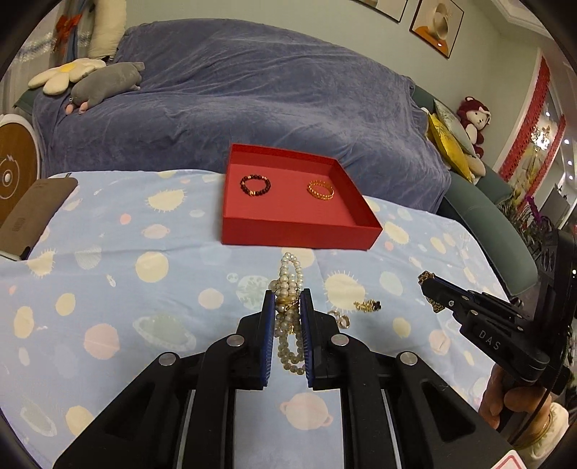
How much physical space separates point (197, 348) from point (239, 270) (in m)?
0.112

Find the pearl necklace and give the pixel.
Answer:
(288,284)

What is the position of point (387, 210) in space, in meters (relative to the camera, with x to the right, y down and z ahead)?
(0.233, -0.077, 0.496)

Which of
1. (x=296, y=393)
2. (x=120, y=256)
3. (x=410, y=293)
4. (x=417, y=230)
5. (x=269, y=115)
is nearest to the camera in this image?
(x=296, y=393)

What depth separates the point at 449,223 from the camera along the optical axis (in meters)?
0.567

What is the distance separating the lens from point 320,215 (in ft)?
1.301

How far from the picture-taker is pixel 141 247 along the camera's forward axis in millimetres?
249

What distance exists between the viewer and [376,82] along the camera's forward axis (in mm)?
1117

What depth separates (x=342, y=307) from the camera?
275mm

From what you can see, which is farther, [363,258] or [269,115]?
[269,115]

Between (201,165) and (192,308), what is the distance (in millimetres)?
684

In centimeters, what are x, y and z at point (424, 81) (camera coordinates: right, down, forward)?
(112.2, -134.8, 124.5)

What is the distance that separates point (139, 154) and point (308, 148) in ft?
2.170

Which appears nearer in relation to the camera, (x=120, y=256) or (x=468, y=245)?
(x=120, y=256)

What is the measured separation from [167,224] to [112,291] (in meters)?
0.127

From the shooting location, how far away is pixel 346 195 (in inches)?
17.28

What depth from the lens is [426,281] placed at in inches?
7.04

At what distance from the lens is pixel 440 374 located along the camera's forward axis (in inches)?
8.85
